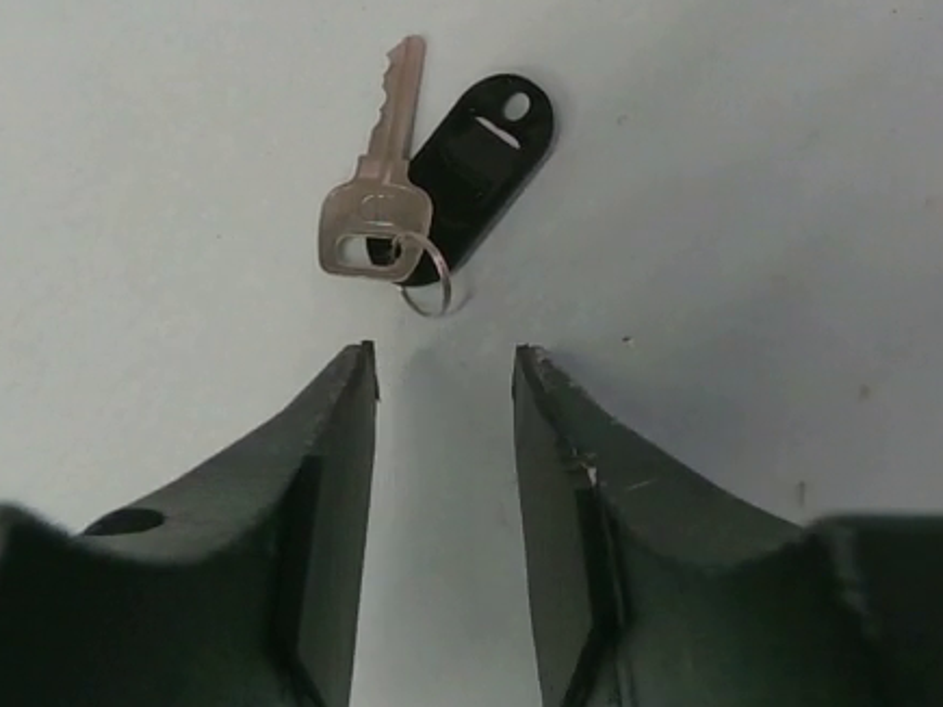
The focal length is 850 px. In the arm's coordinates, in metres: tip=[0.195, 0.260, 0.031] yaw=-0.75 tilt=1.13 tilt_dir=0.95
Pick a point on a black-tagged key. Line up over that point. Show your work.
Black-tagged key: pixel (471, 150)
Going straight down, the gripper lands at: (471, 376)
Offset right in the image ≈ 0.002 m
Offset up in the image ≈ 0.045 m
Image right, in the arm's axes = (cos(yaw), sin(yaw)) = (cos(-0.75), sin(-0.75)) = (0.732, -0.682)
Image up, in the arm's axes = (-sin(yaw), cos(yaw)) = (0.682, 0.732)
Move = offset right · image right + offset up · image up = 0.002 · (0.732, -0.682) + 0.045 · (0.682, 0.732) = (0.032, 0.032) m
New position = tip + move = (0.195, 0.260) + (0.032, 0.032) = (0.227, 0.292) m
Length of the move = √(0.032² + 0.032²) = 0.045 m
Lined up already (within 0.02 m)? 0.045 ≥ 0.02, so no
